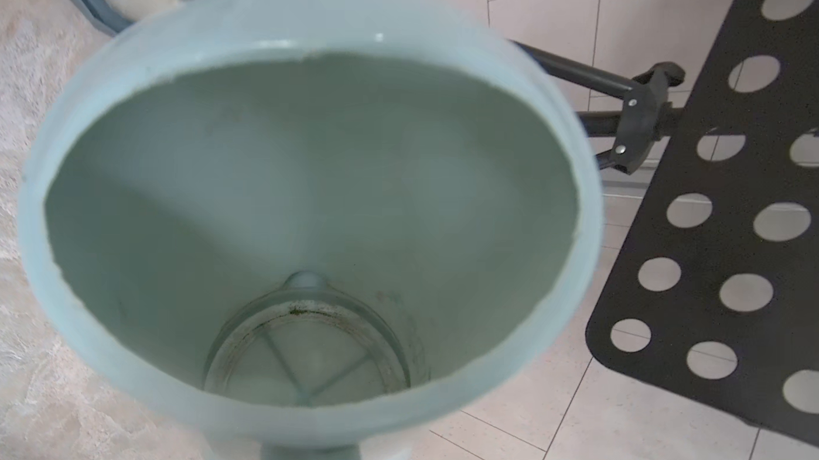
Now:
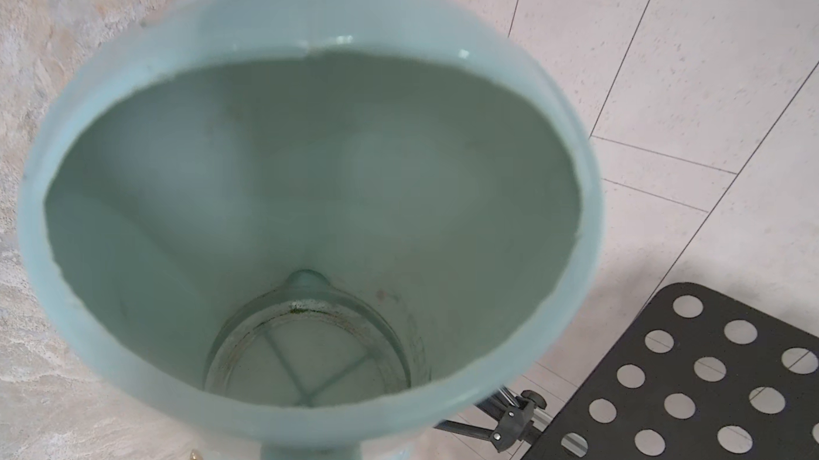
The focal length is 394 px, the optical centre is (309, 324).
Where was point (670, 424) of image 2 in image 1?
out of view
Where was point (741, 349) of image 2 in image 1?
out of view
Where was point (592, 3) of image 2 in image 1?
out of view
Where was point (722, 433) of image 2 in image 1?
out of view
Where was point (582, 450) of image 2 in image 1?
[770, 74]
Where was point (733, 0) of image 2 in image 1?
out of view
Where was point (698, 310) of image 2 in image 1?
out of view
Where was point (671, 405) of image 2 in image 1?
out of view
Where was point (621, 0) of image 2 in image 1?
out of view
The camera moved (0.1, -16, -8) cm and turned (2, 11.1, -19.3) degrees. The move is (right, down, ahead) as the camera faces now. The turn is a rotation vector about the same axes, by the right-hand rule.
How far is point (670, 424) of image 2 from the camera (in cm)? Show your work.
Same point in image 1: out of view, so can't triangulate
Estimated depth ≈ 37.0 cm
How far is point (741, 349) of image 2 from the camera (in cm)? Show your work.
Same point in image 1: out of view, so can't triangulate
Estimated depth ≈ 36.7 cm
